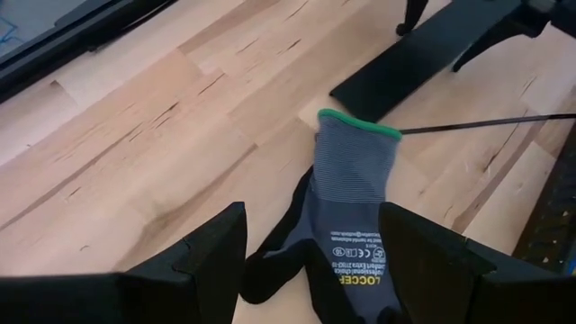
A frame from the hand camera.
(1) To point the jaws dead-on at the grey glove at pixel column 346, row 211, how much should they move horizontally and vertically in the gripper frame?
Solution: 35 millimeters to the right and 59 millimeters down
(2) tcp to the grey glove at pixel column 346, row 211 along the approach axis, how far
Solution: 111 millimeters
